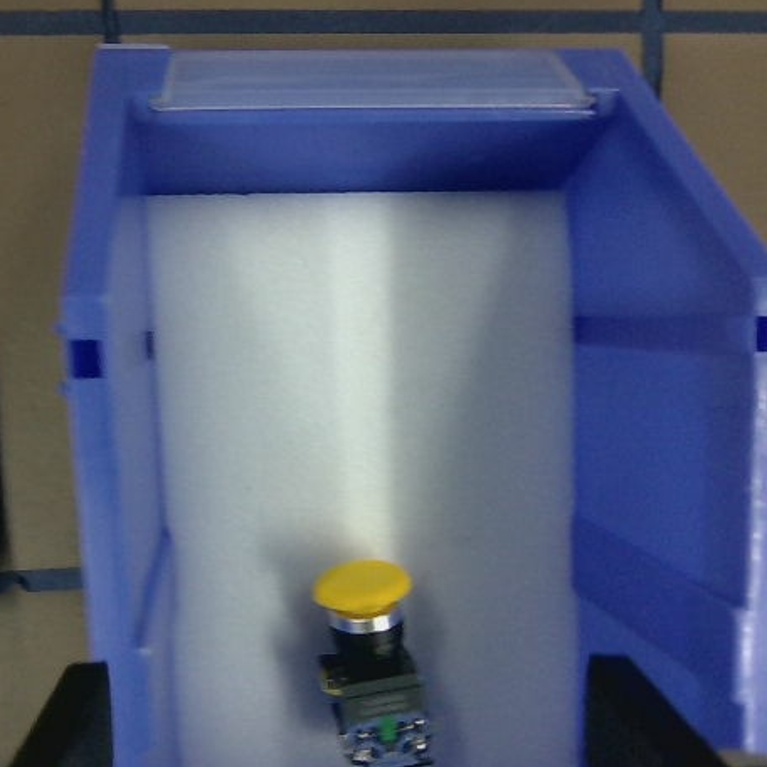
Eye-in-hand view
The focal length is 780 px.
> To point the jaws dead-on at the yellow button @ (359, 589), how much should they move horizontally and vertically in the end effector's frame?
1.6 cm to the right; 3.4 cm down.
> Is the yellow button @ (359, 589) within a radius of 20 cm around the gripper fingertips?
Yes.
